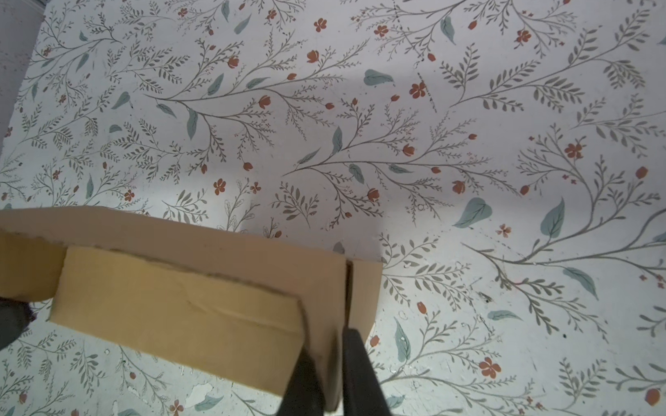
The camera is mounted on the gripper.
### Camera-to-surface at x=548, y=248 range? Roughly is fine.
Measured from the camera, the surface at x=548, y=248 is 23 centimeters away.

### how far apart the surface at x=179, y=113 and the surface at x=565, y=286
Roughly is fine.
The distance of the surface at x=179, y=113 from the surface at x=565, y=286 is about 44 centimeters.

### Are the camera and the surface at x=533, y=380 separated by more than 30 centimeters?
no

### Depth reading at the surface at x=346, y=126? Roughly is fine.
From the viewpoint of this photo, the surface at x=346, y=126 is 29 centimeters away.

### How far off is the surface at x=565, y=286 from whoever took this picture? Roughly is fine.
Along the camera's viewing axis, the surface at x=565, y=286 is 22 centimeters out.

